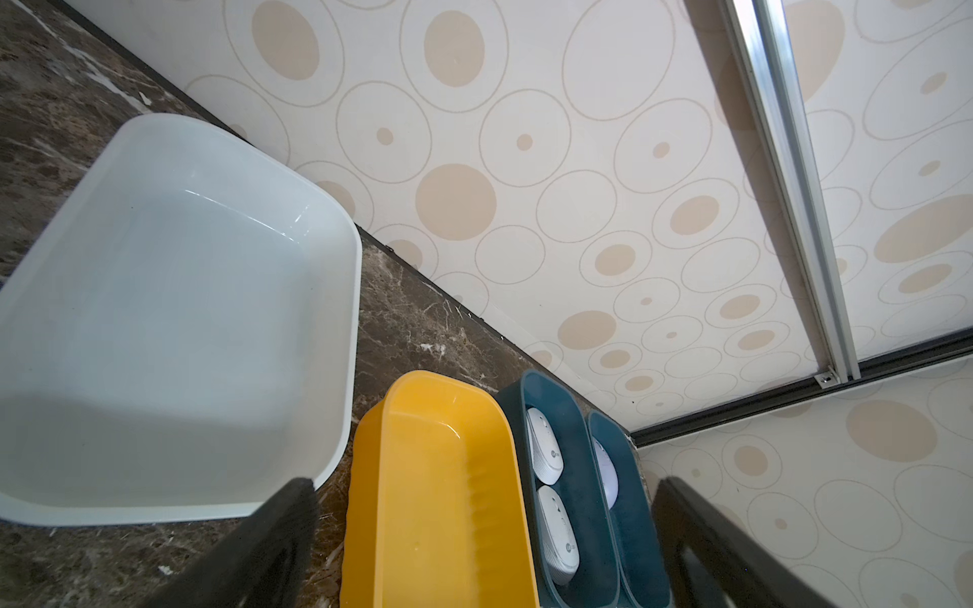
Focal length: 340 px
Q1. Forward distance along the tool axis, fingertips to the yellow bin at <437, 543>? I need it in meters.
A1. 0.124 m

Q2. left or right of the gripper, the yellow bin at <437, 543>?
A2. left

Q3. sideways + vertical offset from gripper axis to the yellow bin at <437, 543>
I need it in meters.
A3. 0.041 m to the left, then 0.237 m down

